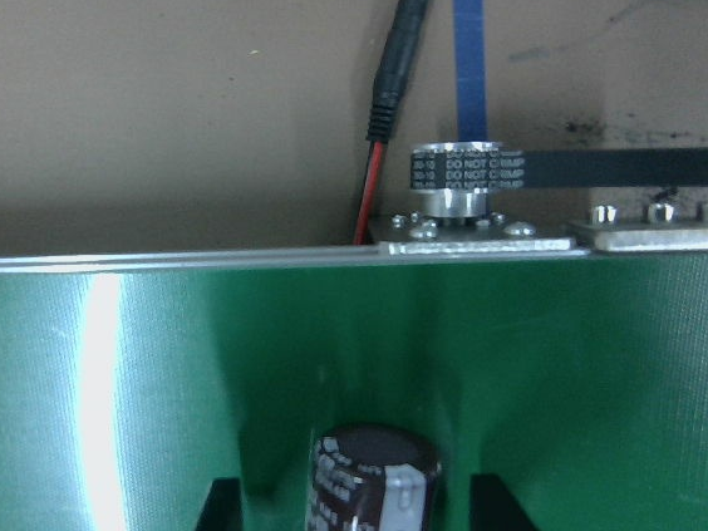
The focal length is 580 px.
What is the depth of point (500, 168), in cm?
15.8
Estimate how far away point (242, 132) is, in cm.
20.3
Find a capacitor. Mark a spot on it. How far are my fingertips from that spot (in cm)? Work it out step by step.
Where the fingertips would meet: pixel (354, 504), depth ≈ 16.0 cm
Capacitor: pixel (373, 517), depth ≈ 13.2 cm
Forward = object depth - fingertip depth = 13.2 - 16.0 = -2.8 cm
Right of the fingertips ≈ 0.2 cm
Down from the fingertips ≈ -0.7 cm
Total distance = sqrt(forward^2 + right^2 + down^2) = sqrt((-2.8)^2 + 0.2^2 + (-0.7)^2) = 2.9 cm
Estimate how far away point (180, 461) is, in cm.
15.7
